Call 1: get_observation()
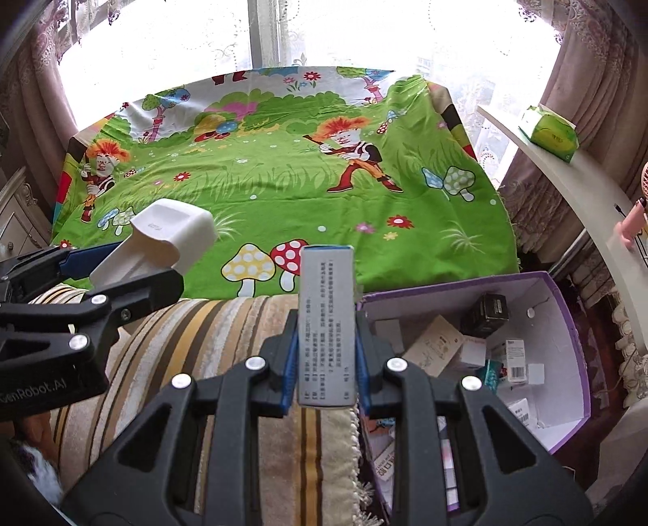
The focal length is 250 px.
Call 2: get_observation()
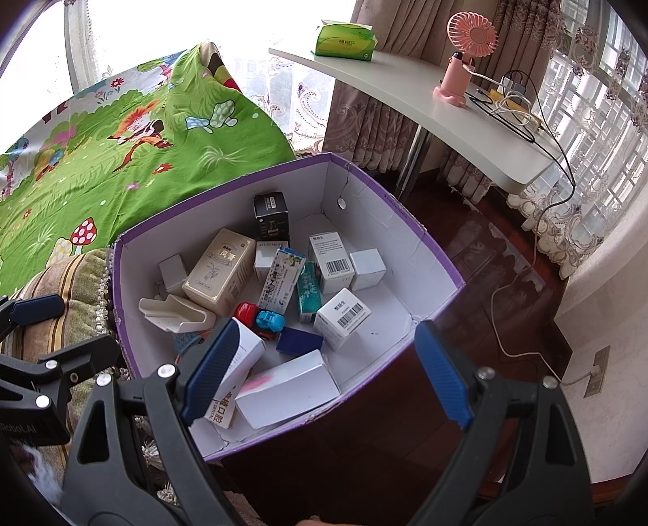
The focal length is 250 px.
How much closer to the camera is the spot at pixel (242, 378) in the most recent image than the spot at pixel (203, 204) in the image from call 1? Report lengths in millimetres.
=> 125 millimeters.
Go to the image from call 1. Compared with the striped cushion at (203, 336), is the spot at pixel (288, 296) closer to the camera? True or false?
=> False.
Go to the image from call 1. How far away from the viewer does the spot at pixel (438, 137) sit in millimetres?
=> 371 millimeters.
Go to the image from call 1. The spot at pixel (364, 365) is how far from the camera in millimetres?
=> 81 millimeters.
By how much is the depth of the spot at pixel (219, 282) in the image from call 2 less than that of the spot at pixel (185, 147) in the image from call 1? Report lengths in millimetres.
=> 237 millimeters.
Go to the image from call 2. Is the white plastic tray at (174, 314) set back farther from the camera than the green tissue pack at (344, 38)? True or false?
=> False.
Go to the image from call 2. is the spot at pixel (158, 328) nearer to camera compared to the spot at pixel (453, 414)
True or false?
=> False.
